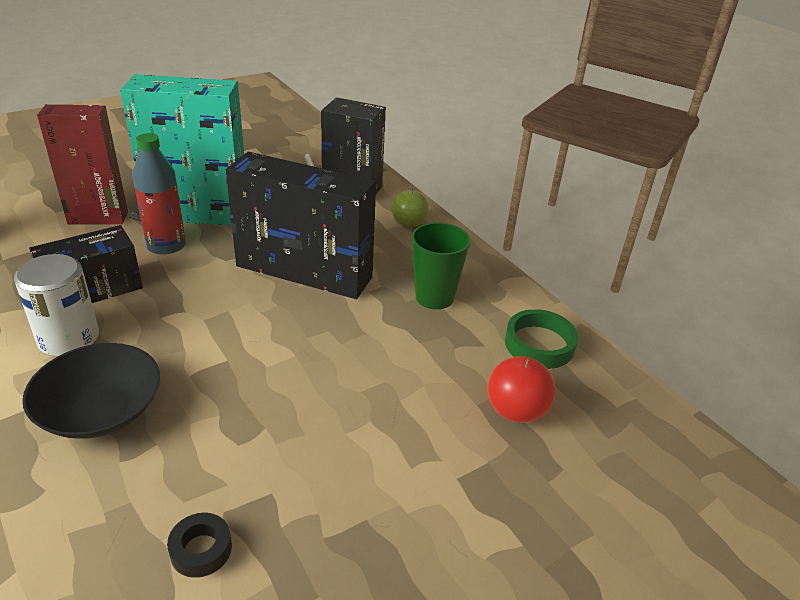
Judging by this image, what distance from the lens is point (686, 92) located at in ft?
11.87

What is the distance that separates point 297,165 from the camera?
3.144ft

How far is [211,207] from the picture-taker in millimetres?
1108

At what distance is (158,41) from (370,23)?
4.138ft

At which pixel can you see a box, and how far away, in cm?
(353, 139), 114.8 cm

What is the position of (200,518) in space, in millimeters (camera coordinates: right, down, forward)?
(-194, 213, 676)

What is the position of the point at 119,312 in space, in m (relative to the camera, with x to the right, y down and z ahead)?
(-0.381, 0.017, 0.941)

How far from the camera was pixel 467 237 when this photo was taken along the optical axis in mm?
950

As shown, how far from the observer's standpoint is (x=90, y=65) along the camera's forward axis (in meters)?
3.45

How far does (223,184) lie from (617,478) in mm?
712

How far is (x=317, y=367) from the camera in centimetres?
87.9

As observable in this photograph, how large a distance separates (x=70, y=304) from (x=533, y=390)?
554 mm

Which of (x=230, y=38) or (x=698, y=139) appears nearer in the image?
(x=698, y=139)

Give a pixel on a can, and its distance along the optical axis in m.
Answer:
(57,303), 0.817 m

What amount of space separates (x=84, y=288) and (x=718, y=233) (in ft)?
7.45

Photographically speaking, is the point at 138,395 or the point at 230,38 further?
the point at 230,38

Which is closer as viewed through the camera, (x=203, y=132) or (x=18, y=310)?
(x=18, y=310)

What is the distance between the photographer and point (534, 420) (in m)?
0.81

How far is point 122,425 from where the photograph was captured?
2.443ft
